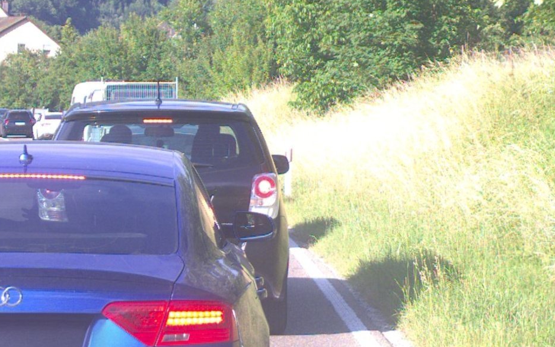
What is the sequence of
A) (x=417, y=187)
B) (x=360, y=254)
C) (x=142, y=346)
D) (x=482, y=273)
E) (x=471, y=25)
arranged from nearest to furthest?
(x=142, y=346) → (x=482, y=273) → (x=360, y=254) → (x=417, y=187) → (x=471, y=25)

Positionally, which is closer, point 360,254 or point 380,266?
point 380,266

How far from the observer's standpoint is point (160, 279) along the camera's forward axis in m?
6.63

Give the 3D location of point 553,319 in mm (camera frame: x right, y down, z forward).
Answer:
(1792, 940, 13244)

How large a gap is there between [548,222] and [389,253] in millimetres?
1598

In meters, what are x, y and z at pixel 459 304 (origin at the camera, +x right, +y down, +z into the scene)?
(1.21, 0.87, 13.55)

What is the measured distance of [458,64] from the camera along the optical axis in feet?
188

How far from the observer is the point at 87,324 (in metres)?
6.50

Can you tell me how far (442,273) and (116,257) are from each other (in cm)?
996

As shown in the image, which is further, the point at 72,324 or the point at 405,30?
the point at 405,30

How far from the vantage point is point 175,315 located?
21.6 feet

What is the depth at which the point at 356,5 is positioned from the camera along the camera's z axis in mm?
57163

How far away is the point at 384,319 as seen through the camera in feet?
50.7

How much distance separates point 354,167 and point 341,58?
2975cm

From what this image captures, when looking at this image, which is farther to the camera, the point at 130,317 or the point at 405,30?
the point at 405,30

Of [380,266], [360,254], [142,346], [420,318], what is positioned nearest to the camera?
[142,346]

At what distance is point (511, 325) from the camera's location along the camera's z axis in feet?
43.0

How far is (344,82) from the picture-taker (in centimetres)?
6502

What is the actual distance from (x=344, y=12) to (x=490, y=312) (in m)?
49.8

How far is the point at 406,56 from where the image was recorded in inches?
2263

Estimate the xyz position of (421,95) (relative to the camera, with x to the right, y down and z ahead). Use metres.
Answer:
(3.52, -1.90, 49.53)

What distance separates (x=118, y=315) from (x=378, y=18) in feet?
165

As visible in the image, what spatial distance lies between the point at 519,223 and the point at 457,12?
36.6 meters
